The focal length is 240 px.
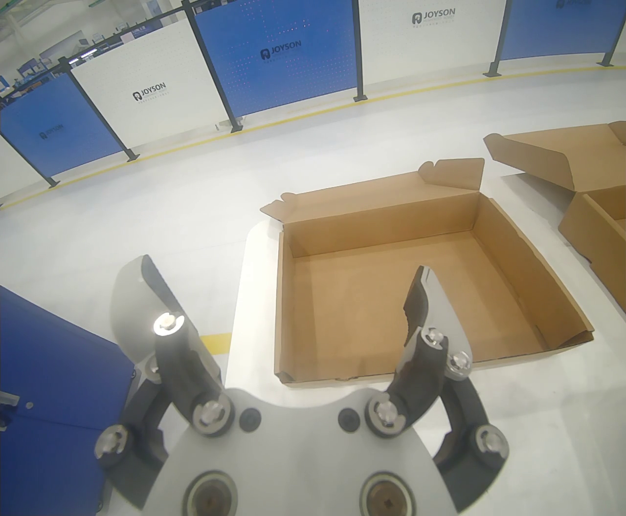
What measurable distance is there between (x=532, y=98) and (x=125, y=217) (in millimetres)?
4076

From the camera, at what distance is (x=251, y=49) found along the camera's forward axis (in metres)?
2.283

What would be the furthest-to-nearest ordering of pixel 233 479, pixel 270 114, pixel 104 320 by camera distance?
pixel 270 114
pixel 104 320
pixel 233 479

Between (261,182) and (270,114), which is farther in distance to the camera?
(270,114)

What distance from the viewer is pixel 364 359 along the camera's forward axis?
0.290 metres

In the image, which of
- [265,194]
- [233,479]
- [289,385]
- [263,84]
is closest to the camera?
[233,479]

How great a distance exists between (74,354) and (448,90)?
12.100 feet

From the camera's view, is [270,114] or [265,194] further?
[270,114]

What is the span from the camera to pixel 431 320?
89mm

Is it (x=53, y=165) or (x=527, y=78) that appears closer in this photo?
(x=527, y=78)

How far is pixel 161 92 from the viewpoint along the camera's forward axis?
8.347 ft

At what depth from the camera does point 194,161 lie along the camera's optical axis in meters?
2.638

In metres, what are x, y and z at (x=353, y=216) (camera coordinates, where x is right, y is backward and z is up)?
(0.079, -0.373, 0.065)

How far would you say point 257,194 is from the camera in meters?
1.925

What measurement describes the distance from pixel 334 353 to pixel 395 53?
10.620ft

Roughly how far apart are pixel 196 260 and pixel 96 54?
2.661 meters

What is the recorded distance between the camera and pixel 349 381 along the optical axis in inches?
10.44

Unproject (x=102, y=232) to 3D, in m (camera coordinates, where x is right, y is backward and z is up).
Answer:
(-1.873, -2.101, 0.233)

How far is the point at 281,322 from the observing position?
27.1 cm

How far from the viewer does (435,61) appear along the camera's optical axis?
95.93 inches

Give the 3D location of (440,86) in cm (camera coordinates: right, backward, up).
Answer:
(155.0, -252.5, 194.0)

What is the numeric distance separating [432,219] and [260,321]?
0.316 metres

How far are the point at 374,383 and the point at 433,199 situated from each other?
0.278 metres
